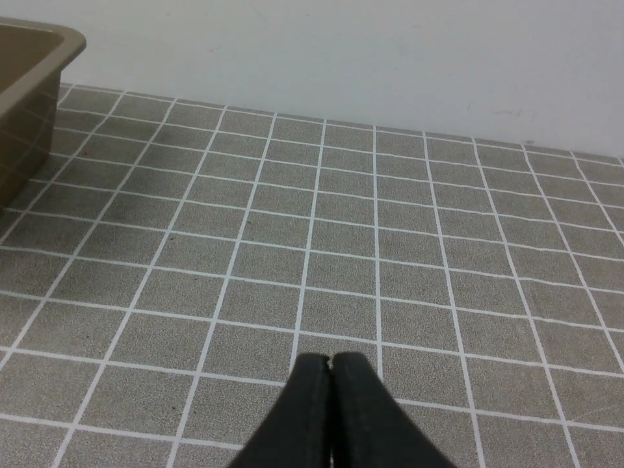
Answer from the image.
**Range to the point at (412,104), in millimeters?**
570 mm

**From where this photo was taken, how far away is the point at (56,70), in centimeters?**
37.7 cm

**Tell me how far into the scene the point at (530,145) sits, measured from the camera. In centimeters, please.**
58.7 cm

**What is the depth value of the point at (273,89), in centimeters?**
56.8 cm

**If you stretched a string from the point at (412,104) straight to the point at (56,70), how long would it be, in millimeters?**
323 mm

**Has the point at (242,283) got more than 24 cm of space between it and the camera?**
yes

